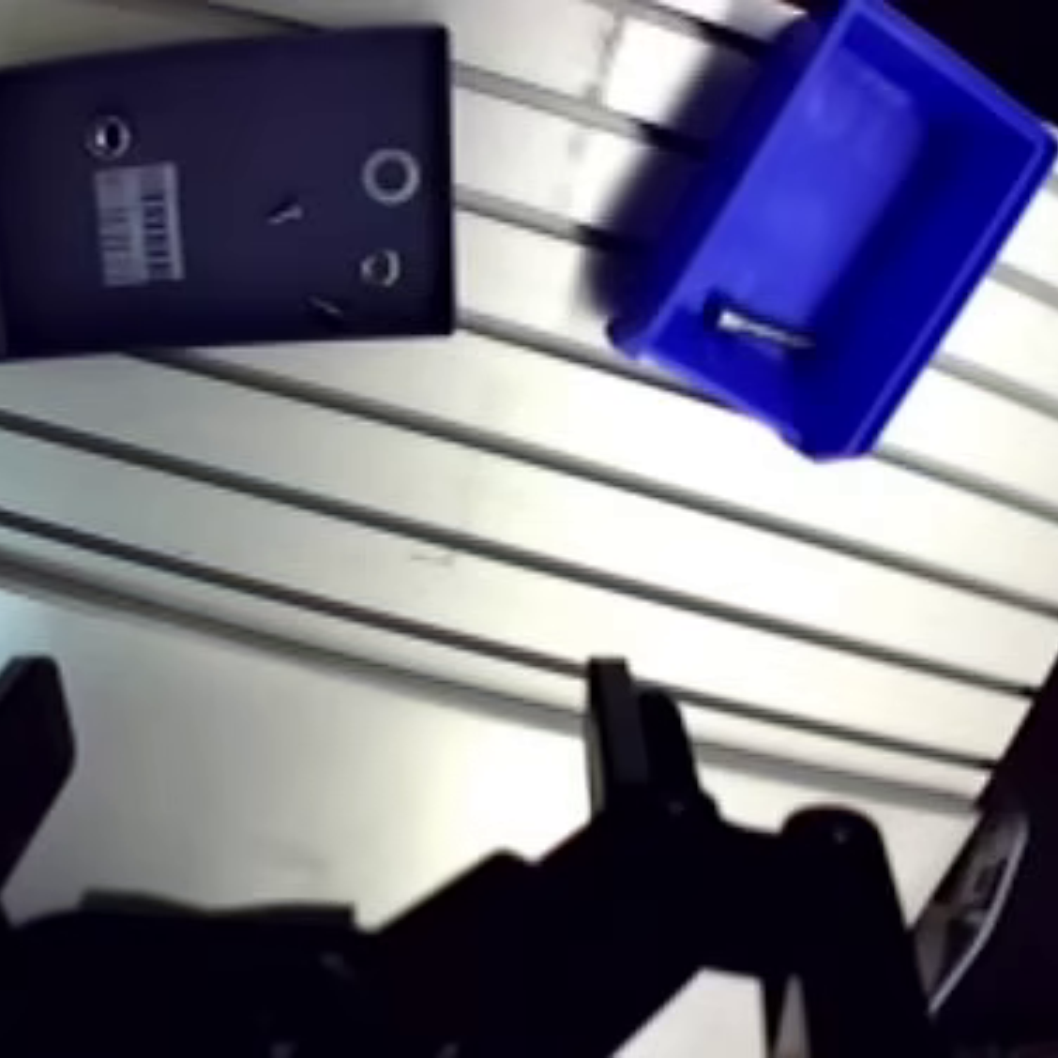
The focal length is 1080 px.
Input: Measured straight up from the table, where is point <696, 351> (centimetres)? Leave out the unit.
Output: 2.4
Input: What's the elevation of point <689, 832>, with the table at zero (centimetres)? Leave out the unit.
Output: 36.1
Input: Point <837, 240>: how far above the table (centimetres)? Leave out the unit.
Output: 0.0
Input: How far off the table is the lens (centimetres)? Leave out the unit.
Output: 45.5
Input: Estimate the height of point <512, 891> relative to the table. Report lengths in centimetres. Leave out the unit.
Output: 37.4
